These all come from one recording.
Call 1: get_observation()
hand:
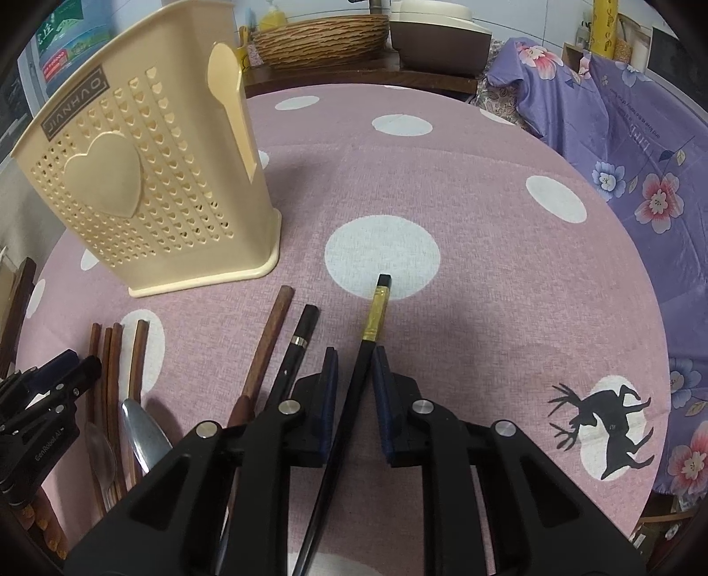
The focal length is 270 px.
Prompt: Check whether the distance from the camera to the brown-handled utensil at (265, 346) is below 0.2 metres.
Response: Yes

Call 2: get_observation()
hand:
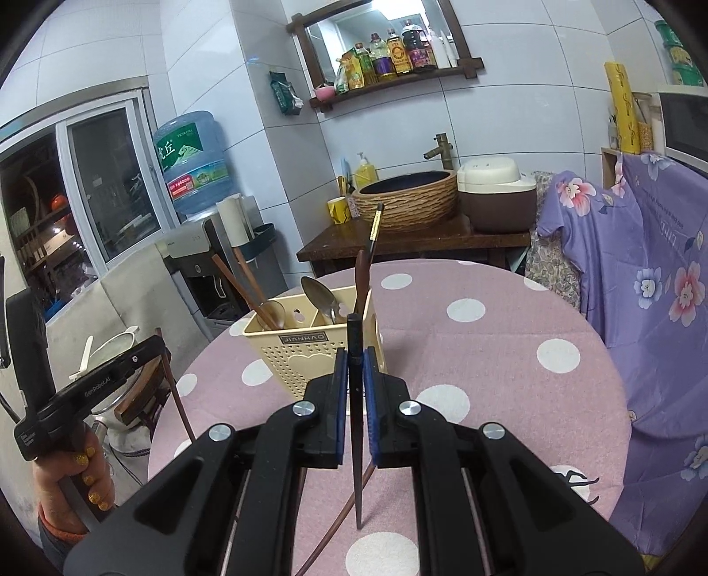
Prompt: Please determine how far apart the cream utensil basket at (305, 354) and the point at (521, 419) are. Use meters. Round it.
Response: About 0.26 metres apart.

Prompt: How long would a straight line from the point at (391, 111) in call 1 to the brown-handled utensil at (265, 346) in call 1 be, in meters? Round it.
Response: It comes to 0.32 metres.

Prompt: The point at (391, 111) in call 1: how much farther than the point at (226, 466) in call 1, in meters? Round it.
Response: 0.24 metres.

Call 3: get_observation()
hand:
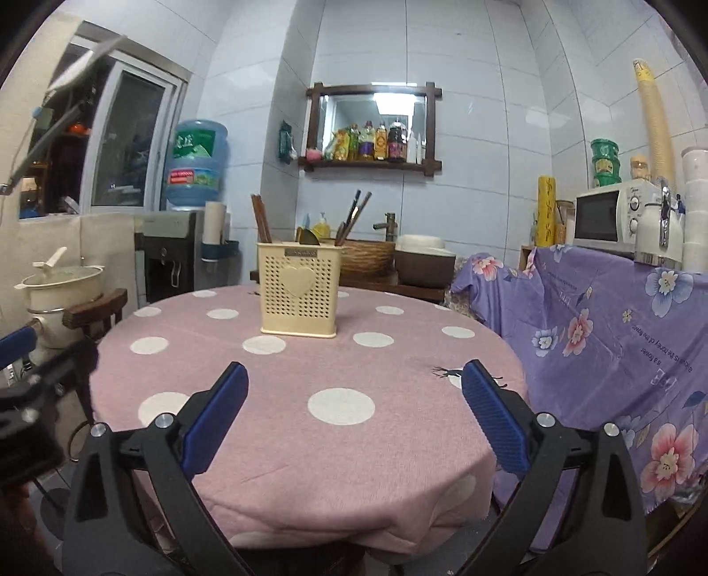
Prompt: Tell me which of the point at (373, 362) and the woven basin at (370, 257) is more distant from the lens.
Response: Farther: the woven basin at (370, 257)

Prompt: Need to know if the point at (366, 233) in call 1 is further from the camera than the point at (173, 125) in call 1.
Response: Yes

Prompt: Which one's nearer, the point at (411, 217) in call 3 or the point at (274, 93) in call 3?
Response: The point at (274, 93) in call 3 is nearer the lens.

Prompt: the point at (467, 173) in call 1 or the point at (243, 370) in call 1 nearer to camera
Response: The point at (243, 370) in call 1 is the nearer one.

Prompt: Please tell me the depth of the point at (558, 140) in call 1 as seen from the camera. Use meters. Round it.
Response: About 0.42 metres from the camera.

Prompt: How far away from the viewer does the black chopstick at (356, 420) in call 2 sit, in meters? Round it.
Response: Approximately 0.12 metres.

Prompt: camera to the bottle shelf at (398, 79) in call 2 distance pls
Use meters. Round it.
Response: It's roughly 0.83 metres from the lens.

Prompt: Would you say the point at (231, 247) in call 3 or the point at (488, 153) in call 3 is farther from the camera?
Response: It's the point at (488, 153) in call 3.

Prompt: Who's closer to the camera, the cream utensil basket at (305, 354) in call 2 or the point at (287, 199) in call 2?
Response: The cream utensil basket at (305, 354) in call 2, it seems.

